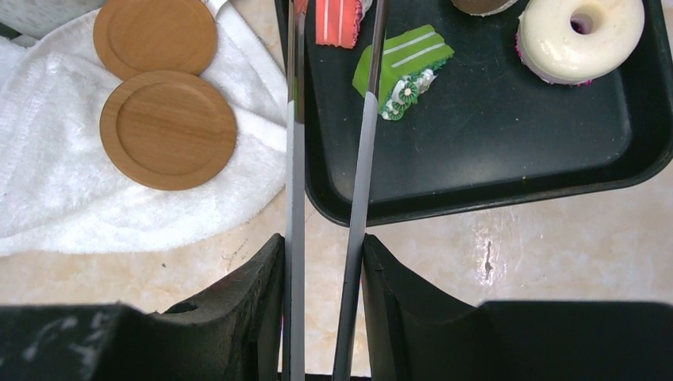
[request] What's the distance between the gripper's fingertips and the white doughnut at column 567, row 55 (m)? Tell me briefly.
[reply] roughly 0.191 m
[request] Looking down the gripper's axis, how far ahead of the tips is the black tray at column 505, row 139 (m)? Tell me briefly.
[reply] Estimated 0.107 m.
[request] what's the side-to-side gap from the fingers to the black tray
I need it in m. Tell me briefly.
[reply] Estimate: 0.126 m right.
